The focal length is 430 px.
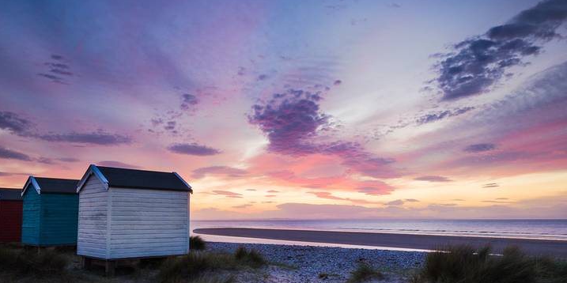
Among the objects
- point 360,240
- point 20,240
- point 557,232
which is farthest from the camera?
point 557,232

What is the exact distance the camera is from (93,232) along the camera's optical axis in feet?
53.7

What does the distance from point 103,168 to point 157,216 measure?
277 cm

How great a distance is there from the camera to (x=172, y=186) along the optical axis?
1728cm

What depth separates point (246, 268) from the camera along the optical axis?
16.4 m

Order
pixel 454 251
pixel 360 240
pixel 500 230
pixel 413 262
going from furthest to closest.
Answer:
pixel 500 230 > pixel 360 240 > pixel 413 262 > pixel 454 251

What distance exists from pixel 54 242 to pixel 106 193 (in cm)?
750

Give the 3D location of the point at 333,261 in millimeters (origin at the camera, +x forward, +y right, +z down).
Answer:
(21578, 2483, 5984)

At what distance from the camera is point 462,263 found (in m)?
11.0

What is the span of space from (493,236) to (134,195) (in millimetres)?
39458

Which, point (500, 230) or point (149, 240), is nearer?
point (149, 240)

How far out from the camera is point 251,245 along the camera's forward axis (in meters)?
32.7

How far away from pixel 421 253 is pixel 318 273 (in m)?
10.4

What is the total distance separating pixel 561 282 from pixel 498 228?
69.9 m

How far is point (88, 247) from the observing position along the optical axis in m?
16.6

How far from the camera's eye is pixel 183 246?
691 inches

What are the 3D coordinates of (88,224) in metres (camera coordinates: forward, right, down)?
(16.73, -7.61, 3.23)

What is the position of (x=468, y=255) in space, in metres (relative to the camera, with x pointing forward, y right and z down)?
(11.45, 4.87, 3.01)

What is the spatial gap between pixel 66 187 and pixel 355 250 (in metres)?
17.0

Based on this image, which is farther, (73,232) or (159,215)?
(73,232)

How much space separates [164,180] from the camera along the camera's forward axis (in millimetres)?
17557

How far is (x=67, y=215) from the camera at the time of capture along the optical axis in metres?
21.4

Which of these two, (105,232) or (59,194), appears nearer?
(105,232)
